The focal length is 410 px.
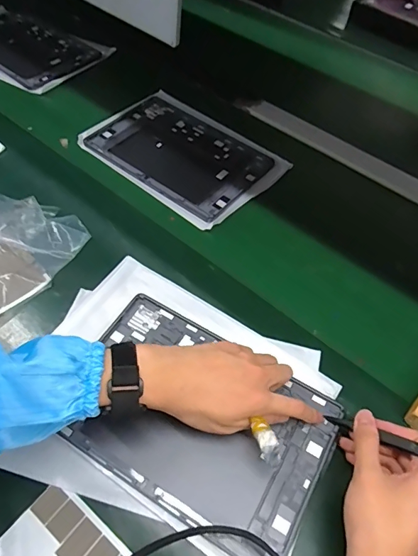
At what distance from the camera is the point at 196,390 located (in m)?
0.34

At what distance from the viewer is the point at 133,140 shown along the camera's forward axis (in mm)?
664

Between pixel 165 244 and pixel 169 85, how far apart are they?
0.55m

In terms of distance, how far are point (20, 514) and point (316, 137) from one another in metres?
0.64

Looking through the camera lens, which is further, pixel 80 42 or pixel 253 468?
pixel 80 42

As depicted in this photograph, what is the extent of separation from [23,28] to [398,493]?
3.138ft

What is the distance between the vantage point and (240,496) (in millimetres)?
370

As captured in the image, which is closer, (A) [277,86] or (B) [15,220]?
(B) [15,220]

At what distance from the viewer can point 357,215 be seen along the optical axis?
63.1 centimetres

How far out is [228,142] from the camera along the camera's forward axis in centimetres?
67.1

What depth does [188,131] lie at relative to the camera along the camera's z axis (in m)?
0.68

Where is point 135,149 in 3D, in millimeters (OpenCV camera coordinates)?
(-116, -202, 651)

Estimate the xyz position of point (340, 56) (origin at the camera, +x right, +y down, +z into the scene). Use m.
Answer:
(0.332, -0.561, 1.050)

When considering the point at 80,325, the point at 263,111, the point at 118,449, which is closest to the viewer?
the point at 118,449

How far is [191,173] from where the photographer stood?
623 millimetres

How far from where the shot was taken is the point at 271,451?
0.33 m

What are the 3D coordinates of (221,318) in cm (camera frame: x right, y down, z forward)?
(1.3, 4.4, 45.7)

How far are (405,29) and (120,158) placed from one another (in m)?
0.70

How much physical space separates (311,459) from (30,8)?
1007 mm

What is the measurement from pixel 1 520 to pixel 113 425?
0.12m

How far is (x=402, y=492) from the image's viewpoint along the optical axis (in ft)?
1.01

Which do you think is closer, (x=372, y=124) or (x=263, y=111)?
(x=263, y=111)

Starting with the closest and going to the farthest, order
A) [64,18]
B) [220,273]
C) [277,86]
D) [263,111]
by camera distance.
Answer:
1. [220,273]
2. [263,111]
3. [64,18]
4. [277,86]
